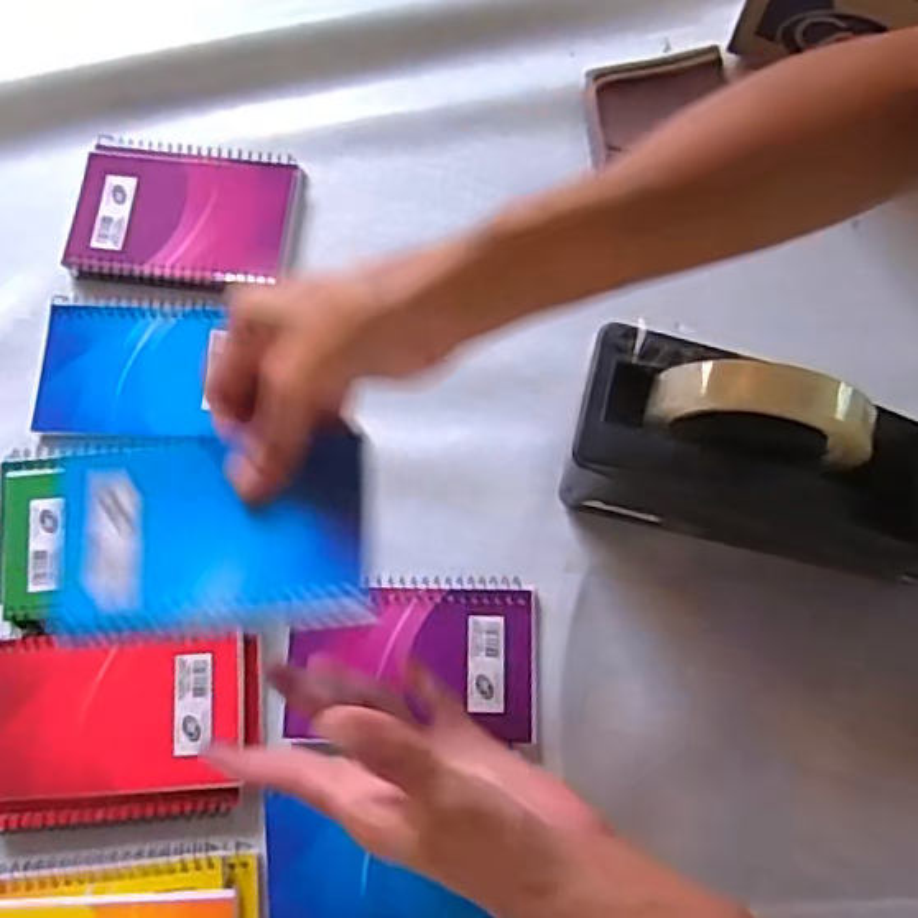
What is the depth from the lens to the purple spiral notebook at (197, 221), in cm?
56.2
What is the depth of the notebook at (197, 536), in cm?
38.3
